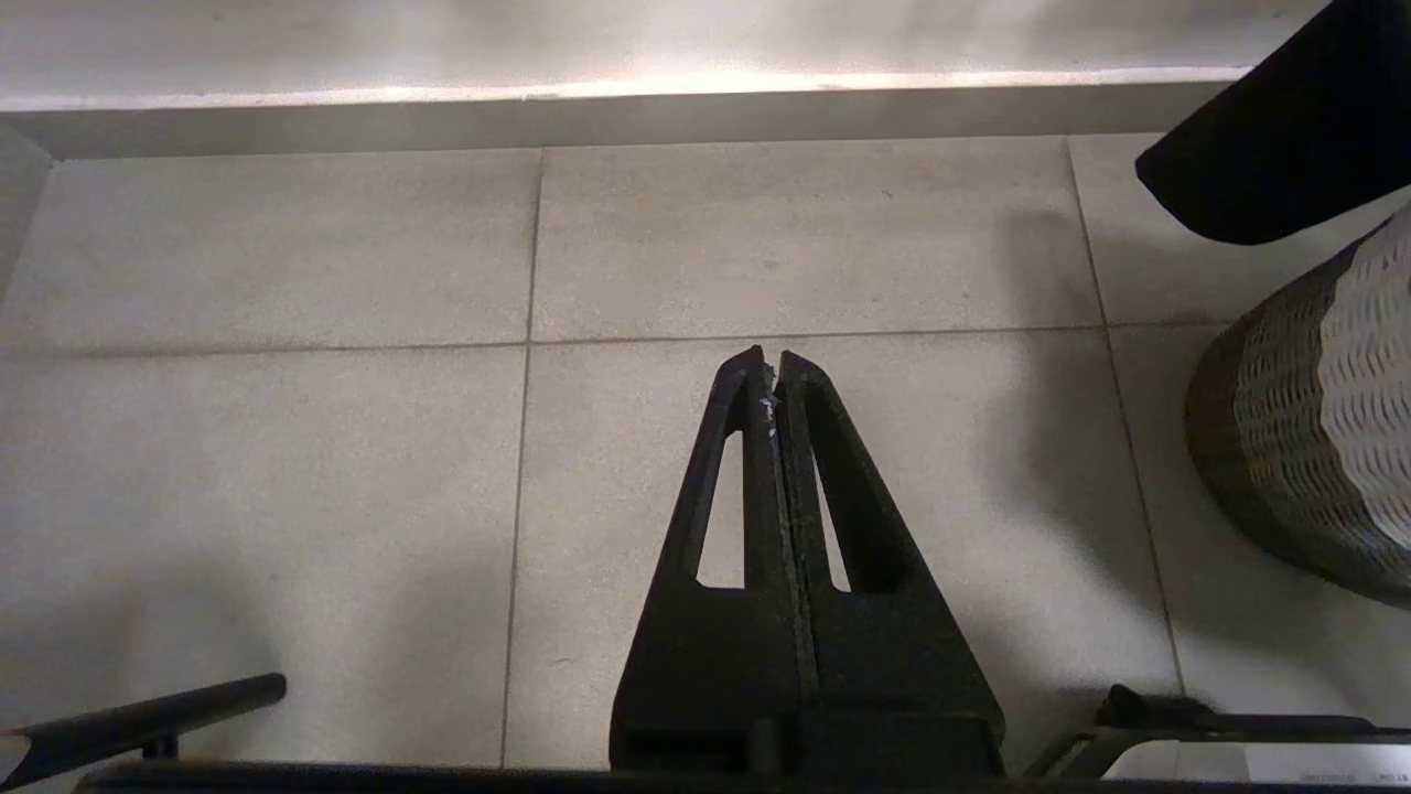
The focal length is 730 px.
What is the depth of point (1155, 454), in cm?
70.2
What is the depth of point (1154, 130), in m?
0.803
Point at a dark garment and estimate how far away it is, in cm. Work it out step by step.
Location: (1291, 150)
Edges: (1257, 67), (1366, 202)
Span in the image = √((1366 − 1257)² + (202 − 67)²) = 174 px
Real span ≈ 12.3 cm
Distance from the camera = focal length × real span ÷ span in the image = 730 × 12.3 ÷ 174 = 51.6 cm
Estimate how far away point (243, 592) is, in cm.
68.9
